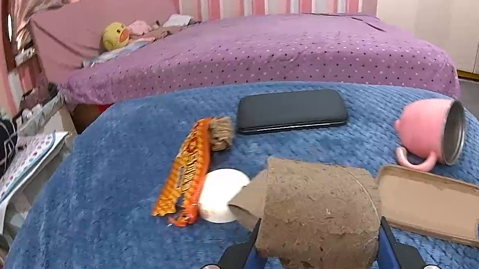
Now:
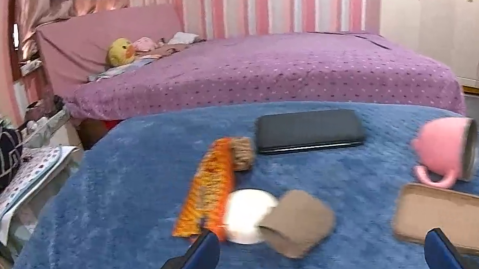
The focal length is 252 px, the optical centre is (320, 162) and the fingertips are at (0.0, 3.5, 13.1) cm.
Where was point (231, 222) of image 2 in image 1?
[204, 202]
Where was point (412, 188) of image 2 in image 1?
[390, 169]
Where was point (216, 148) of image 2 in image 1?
[197, 129]
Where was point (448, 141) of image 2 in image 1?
[429, 123]
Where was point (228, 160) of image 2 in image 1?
[206, 140]
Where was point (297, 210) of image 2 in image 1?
[267, 189]
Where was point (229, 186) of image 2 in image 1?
[206, 165]
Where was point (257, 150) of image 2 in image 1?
[237, 130]
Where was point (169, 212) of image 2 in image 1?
[150, 192]
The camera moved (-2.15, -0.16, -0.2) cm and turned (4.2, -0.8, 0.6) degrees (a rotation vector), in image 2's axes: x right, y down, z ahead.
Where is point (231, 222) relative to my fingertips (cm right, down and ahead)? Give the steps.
Match in image 1: (204, 202)
Lens distortion: too large to triangulate
Depth ≈ 21.2 cm
Right of the camera ≈ -8.0 cm
Down from the camera ≈ 5.4 cm
Offset = (right, down, depth) - fingertips = (-8.0, 5.4, 21.2) - (0.0, 3.5, 13.1) = (-8.0, 1.9, 8.1) cm
Would closing now pinch that exact spot? no
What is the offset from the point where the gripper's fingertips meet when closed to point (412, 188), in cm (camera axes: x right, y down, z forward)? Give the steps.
Match in image 1: (390, 169)
Lens distortion: too large to triangulate
Depth ≈ 26.5 cm
Right of the camera ≈ 10.3 cm
Down from the camera ≈ 2.9 cm
Offset = (right, down, depth) - fingertips = (10.3, 2.9, 26.5) - (0.0, 3.5, 13.1) = (10.3, -0.6, 13.4) cm
Would closing now pinch that exact spot? no
